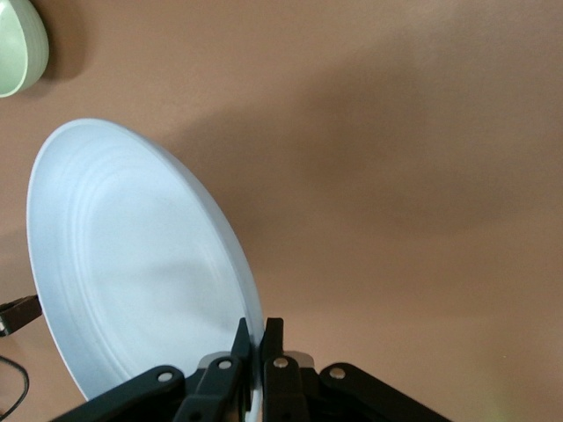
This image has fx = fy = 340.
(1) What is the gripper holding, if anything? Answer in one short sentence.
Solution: The gripper is holding a pale blue plate by its edge.
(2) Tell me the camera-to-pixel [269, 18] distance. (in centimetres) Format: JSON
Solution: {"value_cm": 33.4}
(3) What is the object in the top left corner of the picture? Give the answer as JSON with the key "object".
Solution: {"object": "pale green rounded bowl or cup"}
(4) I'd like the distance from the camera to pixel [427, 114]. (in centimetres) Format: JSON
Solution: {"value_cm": 33.3}
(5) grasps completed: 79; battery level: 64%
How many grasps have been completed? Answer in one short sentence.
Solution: 79 grasps have been completed.
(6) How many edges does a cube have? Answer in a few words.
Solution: Twelve edges.
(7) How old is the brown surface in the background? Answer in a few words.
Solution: Can't tell from the photo.
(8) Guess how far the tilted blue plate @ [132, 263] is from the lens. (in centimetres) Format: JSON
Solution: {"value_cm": 21.4}
